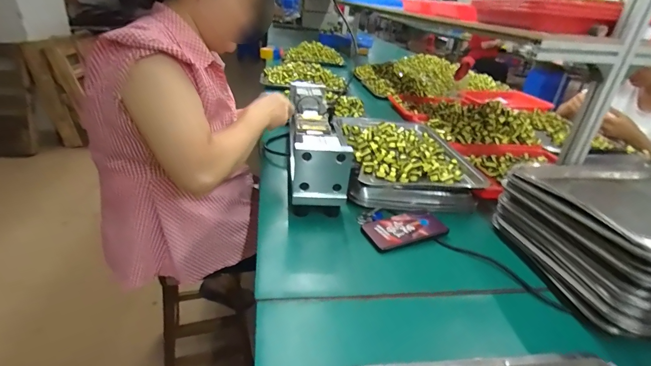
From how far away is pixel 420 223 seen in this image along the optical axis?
2.143 ft

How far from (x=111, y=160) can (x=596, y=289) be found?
851 mm

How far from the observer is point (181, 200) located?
0.731 metres

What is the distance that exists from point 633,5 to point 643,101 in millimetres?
1081

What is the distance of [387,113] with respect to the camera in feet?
5.039

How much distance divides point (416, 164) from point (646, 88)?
1217 millimetres

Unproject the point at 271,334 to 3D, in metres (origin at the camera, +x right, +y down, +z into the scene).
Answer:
(-0.067, 0.188, 0.423)

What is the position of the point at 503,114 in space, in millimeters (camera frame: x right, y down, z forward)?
(562, -217, 1086)

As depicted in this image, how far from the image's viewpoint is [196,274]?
808mm

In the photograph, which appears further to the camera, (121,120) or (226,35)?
(226,35)

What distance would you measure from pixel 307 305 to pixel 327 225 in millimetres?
211

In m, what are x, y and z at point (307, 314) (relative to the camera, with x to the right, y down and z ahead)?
(-0.023, 0.175, 0.456)

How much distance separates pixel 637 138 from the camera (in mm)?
1186

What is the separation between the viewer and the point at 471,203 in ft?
2.423

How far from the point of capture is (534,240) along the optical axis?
59.6 centimetres

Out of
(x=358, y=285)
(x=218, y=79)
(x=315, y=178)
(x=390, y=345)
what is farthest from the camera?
(x=218, y=79)

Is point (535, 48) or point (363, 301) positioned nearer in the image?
point (363, 301)

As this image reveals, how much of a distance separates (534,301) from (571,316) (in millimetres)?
52

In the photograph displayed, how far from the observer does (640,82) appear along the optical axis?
122.6cm

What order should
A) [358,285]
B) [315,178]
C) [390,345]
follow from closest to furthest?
[390,345] → [358,285] → [315,178]

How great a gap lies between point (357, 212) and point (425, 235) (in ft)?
0.458

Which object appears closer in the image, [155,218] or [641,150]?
[155,218]

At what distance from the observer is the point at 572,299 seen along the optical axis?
51.6 centimetres
